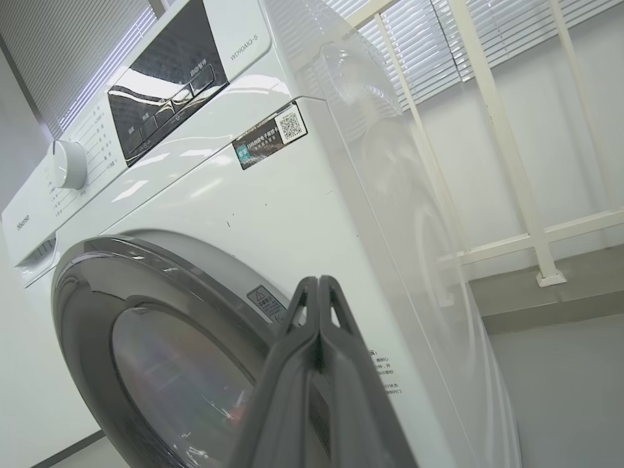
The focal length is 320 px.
<question>Given 0.6 meters, is the dial at column 69, row 165 nearer the camera than that? (yes/no)</question>
<answer>Yes.</answer>
<question>0.14 meters: is the point at column 166, row 78 farther than that from the camera? (yes/no)</question>
<answer>Yes.</answer>
<question>For this image, determine the depth of point column 506, row 236. (in meters) Reply in plain English.</question>
<answer>Approximately 1.028 meters.</answer>
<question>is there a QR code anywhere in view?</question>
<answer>Yes, there's one on the sticker on the front of the white machine.</answer>
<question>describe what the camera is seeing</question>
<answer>A tilted close-up of a white front-loading washing machine with its round door shut, gripper fingers in front of it, and a pale railing and window blinds behind.</answer>
